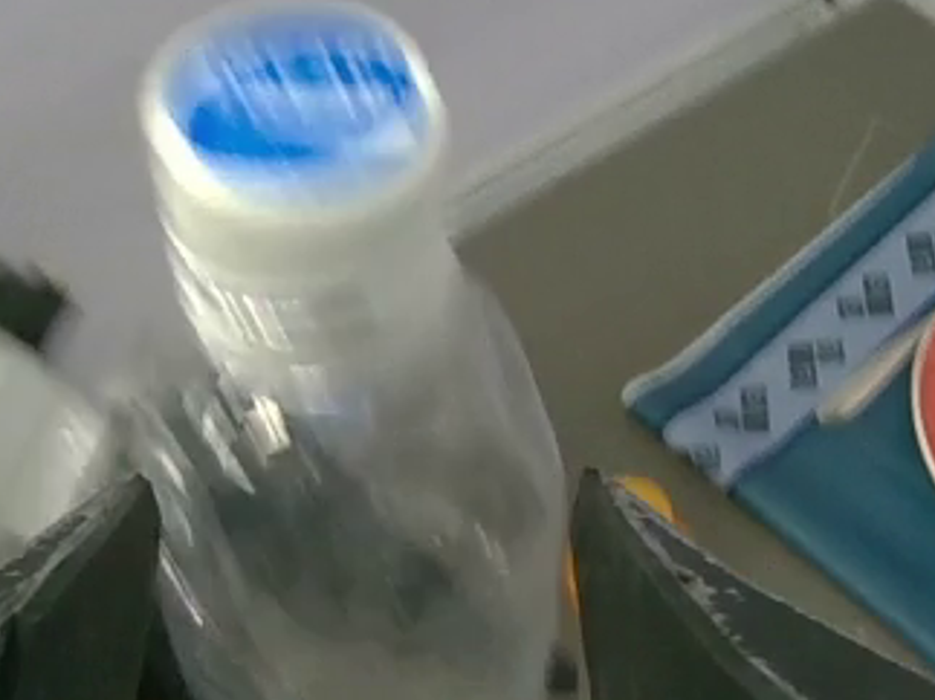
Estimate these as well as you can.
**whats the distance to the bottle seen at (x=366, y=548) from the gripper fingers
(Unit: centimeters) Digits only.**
1.5

